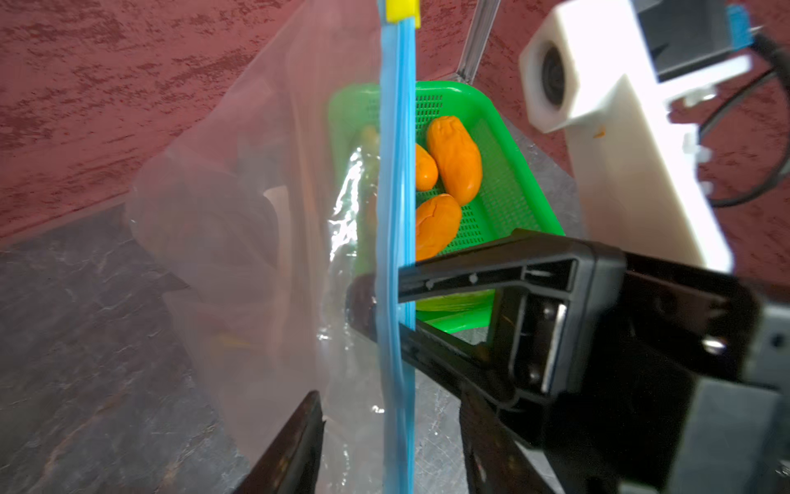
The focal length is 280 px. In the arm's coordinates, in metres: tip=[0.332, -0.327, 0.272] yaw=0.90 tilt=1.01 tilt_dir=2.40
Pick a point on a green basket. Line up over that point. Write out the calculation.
Green basket: pixel (508, 206)
Where the gripper would land: (388, 404)
Error right in the picture ≈ 0.196 m
Error up in the picture ≈ 0.250 m
Picture right, in the arm's axes = (cos(yaw), sin(yaw)) = (cos(0.90), sin(0.90)) = (0.622, 0.783)
Picture up, in the arm's axes = (-sin(yaw), cos(yaw)) = (-0.783, 0.622)
Move = error right · picture right + error up · picture up = 0.196 · (0.622, 0.783) + 0.250 · (-0.783, 0.622) = (-0.074, 0.309) m
Target = tip + move = (0.332, -0.327) + (-0.074, 0.309) = (0.258, -0.018) m
Distance to move = √((-0.074)² + 0.309²) = 0.318 m
Lined up before the move (within 0.02 m)? 0.318 ≥ 0.02, so no
